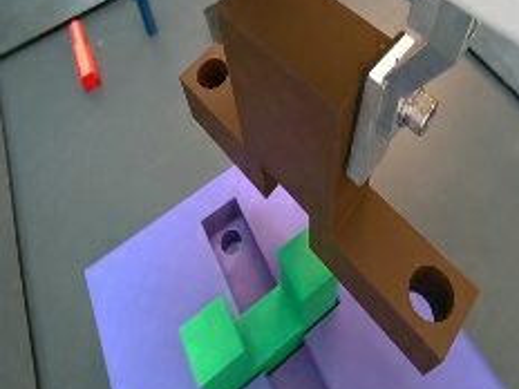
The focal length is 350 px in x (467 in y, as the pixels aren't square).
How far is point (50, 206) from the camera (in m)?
0.386
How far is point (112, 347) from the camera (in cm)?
26.4
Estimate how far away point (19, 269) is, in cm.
34.7
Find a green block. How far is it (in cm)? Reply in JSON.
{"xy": [220, 361], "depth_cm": 20.2}
